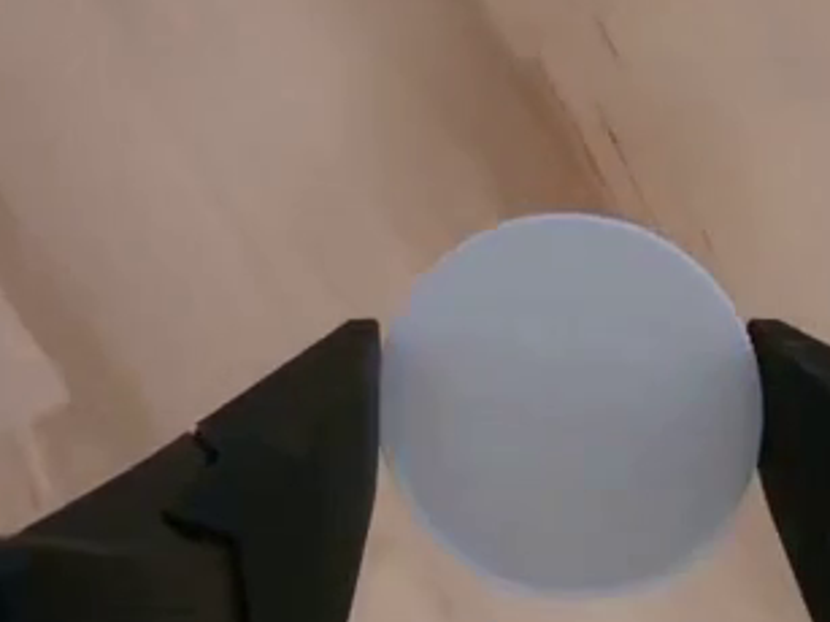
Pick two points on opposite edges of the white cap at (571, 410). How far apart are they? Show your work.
Actual size: about 4.3 cm
Edge pixels: (571, 214), (571, 593)
Apparent size = 593 - 214 = 379 px
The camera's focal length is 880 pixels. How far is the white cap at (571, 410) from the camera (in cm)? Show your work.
Depth = focal length * actual size / apparent size = 880 * 4.3 / 379 = 10.0 cm
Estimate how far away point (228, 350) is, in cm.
21.9
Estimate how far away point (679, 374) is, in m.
0.099
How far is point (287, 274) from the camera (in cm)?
21.6
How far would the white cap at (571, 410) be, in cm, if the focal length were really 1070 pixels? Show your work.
Depth = focal length * actual size / apparent size = 1070 * 4.3 / 379 = 12.1 cm
